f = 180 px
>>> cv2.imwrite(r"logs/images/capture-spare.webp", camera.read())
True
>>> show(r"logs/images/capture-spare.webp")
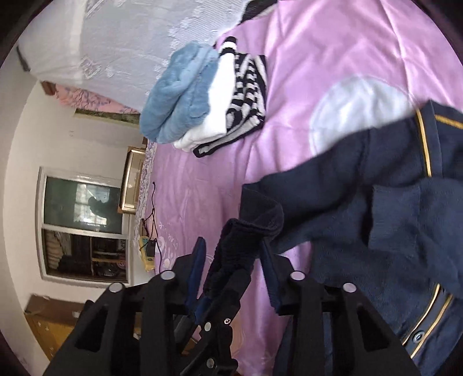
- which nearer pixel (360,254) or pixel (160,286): Pixel (160,286).
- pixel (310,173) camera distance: 8 inches.
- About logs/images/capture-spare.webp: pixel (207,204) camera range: 15 inches.
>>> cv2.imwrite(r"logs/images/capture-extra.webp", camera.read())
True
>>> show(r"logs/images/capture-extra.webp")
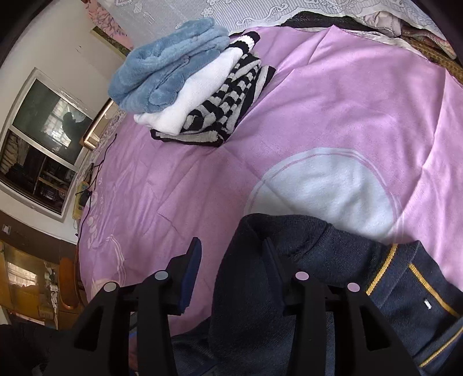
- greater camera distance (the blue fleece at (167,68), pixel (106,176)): Pixel (106,176).
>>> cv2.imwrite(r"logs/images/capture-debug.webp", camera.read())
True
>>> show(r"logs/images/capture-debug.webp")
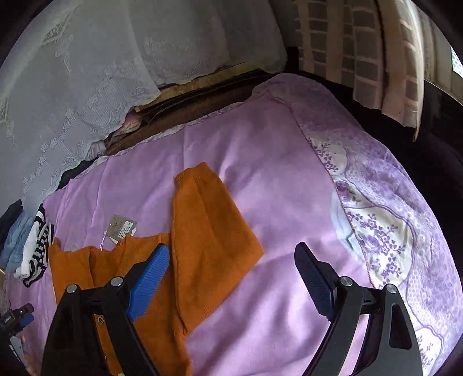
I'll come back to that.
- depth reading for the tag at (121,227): 10 inches.
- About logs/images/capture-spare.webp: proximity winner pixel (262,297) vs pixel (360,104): Pixel (360,104).
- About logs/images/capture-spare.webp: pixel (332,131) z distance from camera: 7 inches.
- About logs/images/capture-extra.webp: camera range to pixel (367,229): 5 inches.
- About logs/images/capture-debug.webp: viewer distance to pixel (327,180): 8 inches.
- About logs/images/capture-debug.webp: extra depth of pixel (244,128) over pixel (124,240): 3 inches.
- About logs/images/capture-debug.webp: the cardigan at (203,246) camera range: 8 inches.
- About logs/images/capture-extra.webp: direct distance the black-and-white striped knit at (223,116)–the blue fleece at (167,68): 4 inches.
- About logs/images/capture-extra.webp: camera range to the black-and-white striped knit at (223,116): 9 inches.
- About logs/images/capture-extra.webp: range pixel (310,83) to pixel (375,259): 10 inches.
